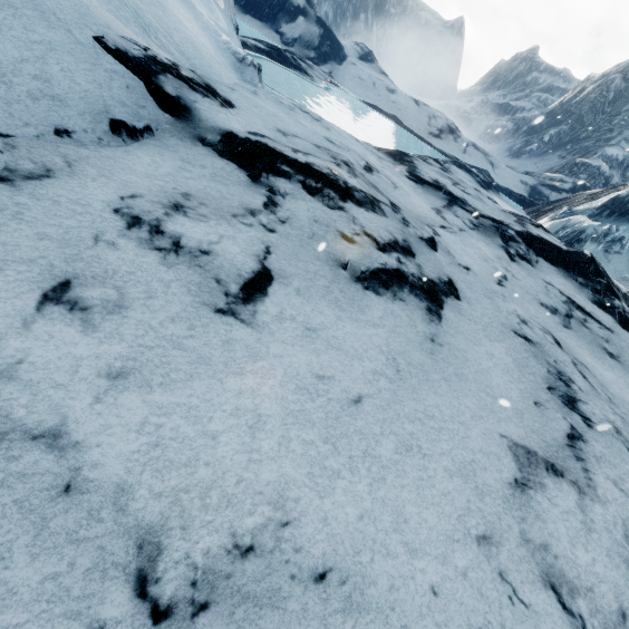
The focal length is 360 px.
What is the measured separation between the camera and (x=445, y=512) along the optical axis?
2.82 metres

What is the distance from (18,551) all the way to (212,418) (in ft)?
3.52

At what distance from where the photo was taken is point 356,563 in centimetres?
223

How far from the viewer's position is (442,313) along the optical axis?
18.1 ft

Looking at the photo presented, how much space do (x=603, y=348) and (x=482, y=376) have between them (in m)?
6.02

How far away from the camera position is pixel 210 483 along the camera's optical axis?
6.94ft

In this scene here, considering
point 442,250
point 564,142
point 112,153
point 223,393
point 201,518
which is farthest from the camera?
point 564,142

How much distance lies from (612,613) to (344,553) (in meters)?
2.33

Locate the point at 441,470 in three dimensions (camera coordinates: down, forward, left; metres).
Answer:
(1.33, 3.13, -1.09)

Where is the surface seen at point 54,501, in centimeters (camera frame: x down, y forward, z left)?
(89, 174, 125)

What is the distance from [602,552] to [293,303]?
3560 millimetres

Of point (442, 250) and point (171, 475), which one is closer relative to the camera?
point (171, 475)

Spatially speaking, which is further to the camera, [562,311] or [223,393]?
[562,311]

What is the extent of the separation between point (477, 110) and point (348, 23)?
102 ft

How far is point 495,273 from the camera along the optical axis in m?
8.43

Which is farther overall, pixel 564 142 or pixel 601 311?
pixel 564 142

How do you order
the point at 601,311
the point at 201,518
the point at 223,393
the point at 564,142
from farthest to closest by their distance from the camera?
1. the point at 564,142
2. the point at 601,311
3. the point at 223,393
4. the point at 201,518

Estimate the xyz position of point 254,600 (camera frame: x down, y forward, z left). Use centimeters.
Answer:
(144, 186, 30)

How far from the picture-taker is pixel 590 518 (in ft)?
11.6

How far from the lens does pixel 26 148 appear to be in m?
3.30

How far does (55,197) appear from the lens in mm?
3080

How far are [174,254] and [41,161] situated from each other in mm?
1578

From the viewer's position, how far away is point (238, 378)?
272 centimetres
